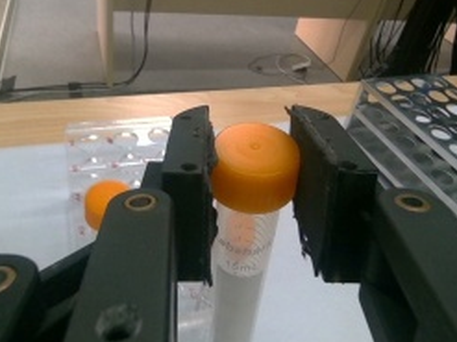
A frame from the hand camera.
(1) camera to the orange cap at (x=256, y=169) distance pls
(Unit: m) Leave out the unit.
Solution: 0.094
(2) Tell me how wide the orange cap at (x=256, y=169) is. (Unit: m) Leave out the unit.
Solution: 0.019
